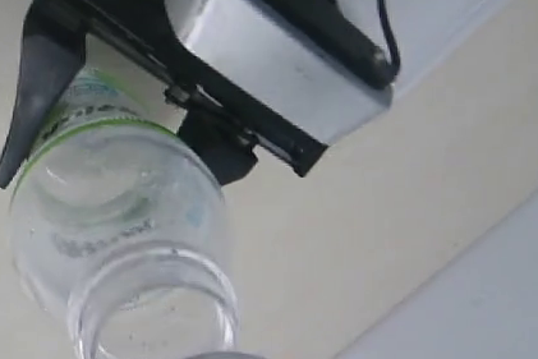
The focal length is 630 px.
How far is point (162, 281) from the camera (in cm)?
15.8
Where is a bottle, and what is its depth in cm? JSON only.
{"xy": [120, 243], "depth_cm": 16.8}
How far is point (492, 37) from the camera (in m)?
0.421
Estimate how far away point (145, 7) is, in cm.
22.9
